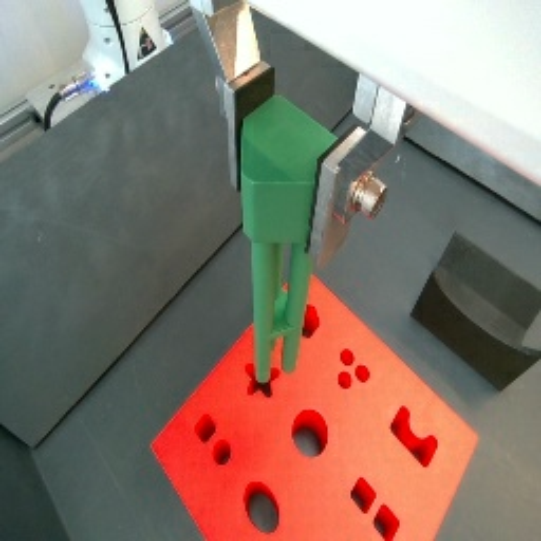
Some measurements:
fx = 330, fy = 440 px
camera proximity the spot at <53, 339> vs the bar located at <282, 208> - The bar located at <282, 208>
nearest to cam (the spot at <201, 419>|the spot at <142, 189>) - The spot at <201, 419>
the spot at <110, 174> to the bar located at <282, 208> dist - 31.9 cm
